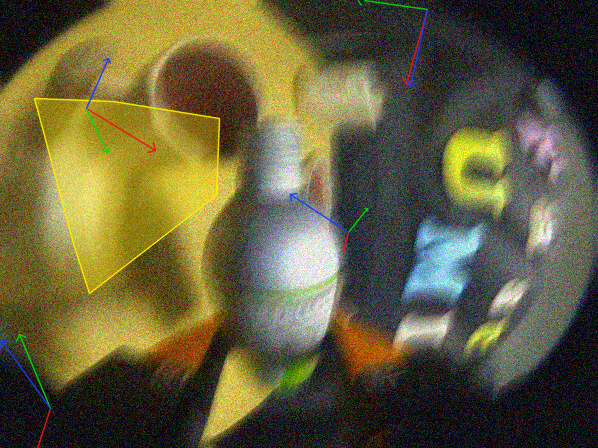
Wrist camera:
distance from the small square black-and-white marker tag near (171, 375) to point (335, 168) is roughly 831 mm
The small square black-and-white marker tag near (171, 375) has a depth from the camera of 58 mm.
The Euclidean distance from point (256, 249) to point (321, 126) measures 593 mm.
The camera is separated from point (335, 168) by 804 mm.
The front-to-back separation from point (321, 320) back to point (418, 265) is 641 mm.
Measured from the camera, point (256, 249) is 79 mm away.
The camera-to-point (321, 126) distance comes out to 566 mm.
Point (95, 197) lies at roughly 145 mm from the camera.
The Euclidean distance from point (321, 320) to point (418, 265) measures 792 mm.
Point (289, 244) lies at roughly 81 mm from the camera.
